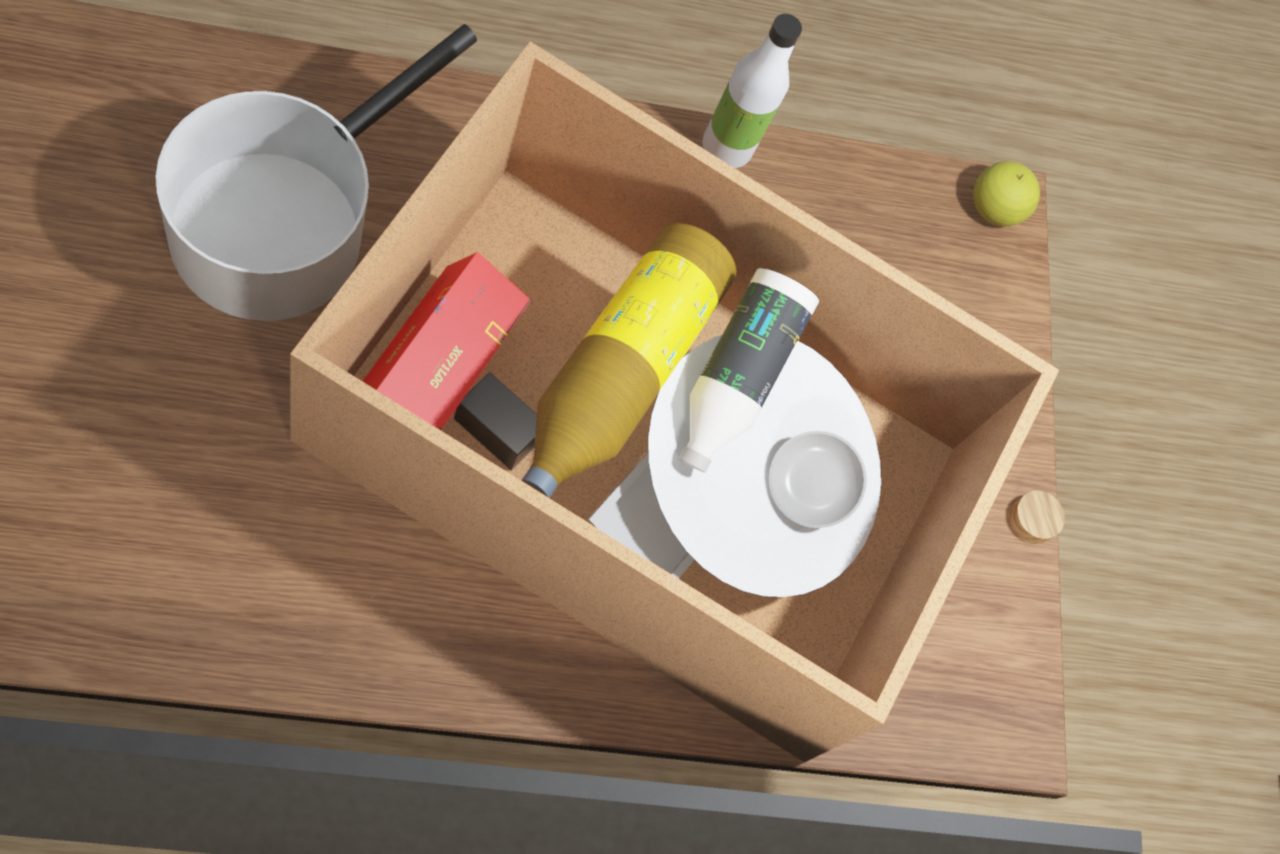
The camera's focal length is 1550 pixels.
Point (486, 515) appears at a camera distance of one hundred forty-one centimetres.
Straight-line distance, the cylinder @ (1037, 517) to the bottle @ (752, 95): fifty-four centimetres.
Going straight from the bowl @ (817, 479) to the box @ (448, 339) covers thirty-nine centimetres.
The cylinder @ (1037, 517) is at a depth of one hundred sixty-five centimetres.
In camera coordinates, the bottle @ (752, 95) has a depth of one hundred sixty-two centimetres.
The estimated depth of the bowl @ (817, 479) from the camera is one hundred fifty-four centimetres.
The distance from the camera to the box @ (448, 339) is one hundred fifty-one centimetres.
